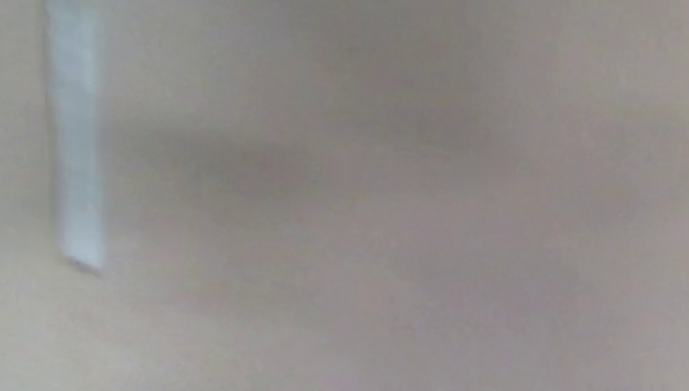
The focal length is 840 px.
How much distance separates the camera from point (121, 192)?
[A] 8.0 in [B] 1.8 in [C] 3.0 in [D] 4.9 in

A

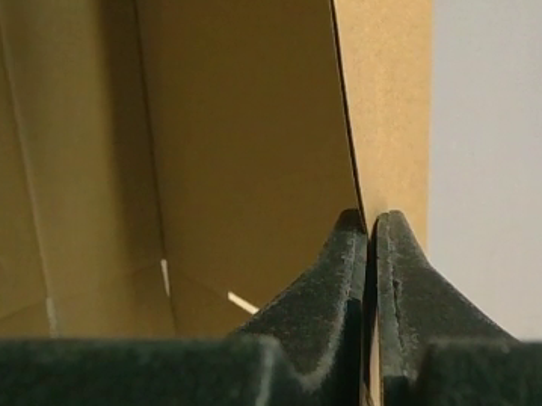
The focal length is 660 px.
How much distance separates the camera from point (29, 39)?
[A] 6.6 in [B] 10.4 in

B

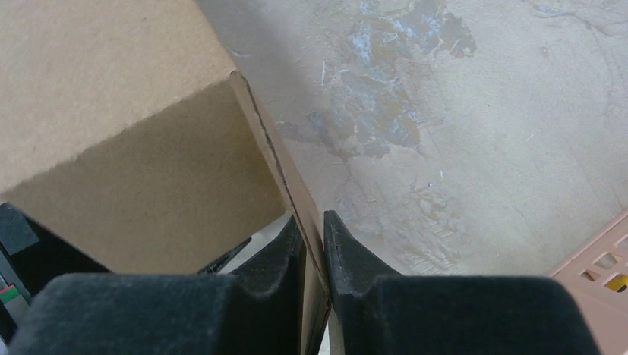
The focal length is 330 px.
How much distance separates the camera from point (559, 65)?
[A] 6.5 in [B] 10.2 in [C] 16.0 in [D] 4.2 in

B

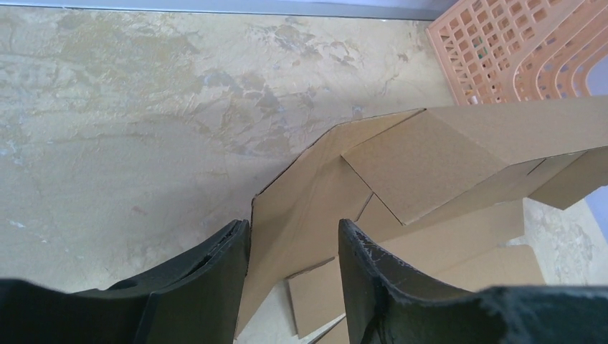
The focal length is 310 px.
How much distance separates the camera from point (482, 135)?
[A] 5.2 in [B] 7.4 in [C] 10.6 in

B

